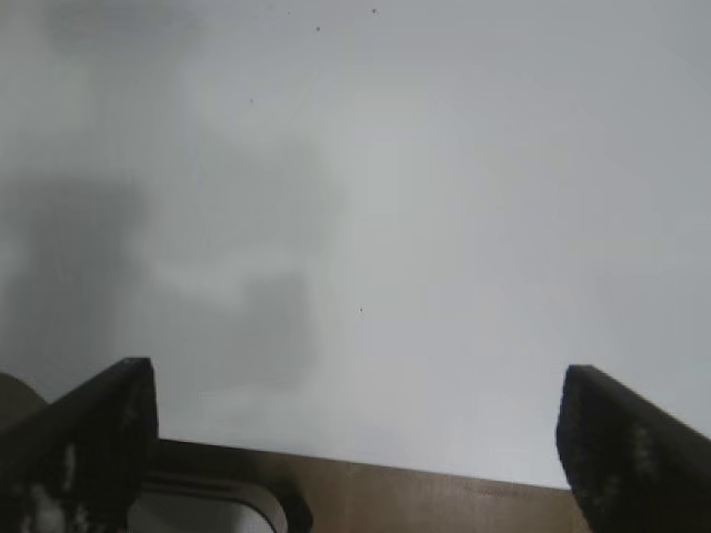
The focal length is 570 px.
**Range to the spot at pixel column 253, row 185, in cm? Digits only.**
34.3

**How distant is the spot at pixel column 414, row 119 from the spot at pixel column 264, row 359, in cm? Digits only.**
17.1

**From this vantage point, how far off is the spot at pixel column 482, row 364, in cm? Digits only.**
34.0

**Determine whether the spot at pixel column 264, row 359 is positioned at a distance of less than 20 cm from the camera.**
No.

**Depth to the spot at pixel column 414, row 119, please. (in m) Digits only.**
0.350

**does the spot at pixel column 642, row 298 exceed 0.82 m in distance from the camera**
No.

